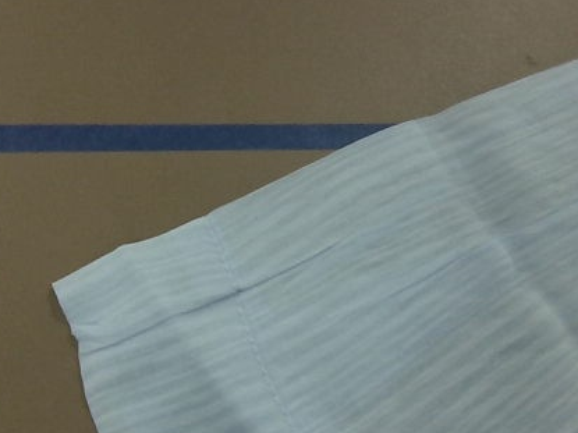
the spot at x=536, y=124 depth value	0.235 meters
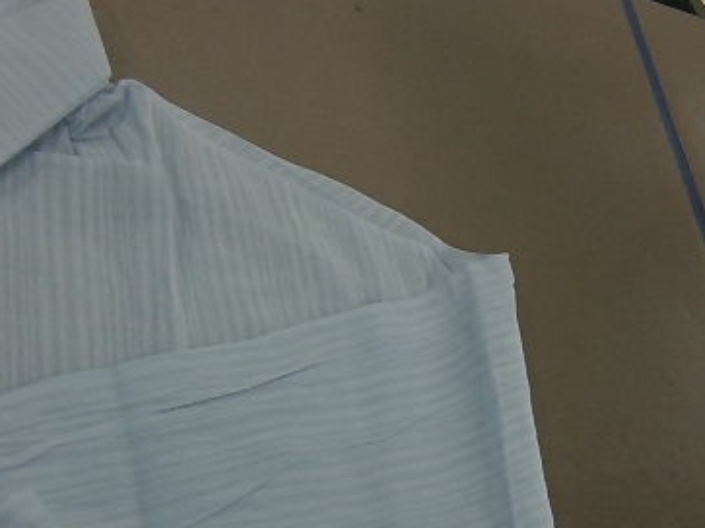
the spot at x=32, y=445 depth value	0.276 meters
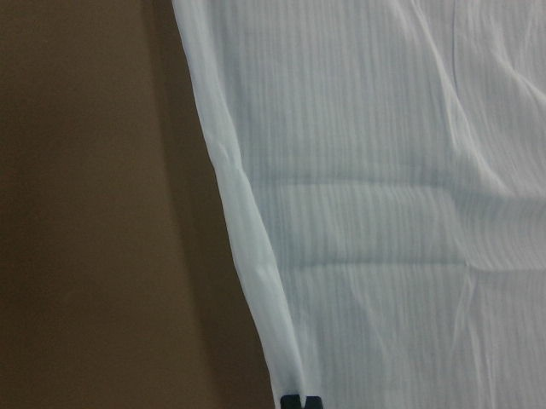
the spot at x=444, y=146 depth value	0.210 meters
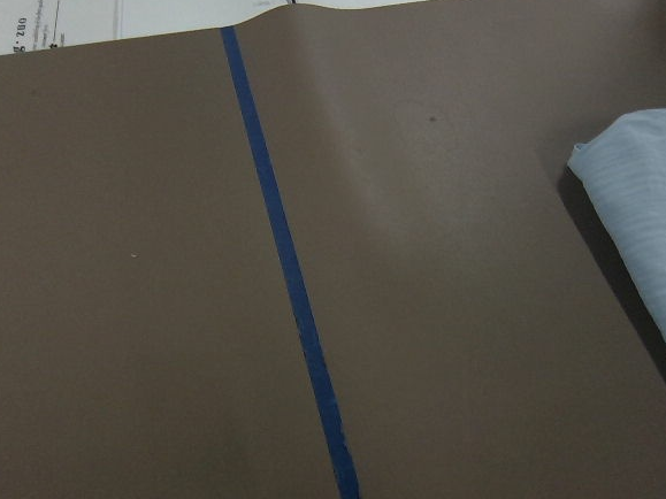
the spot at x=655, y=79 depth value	0.406 meters
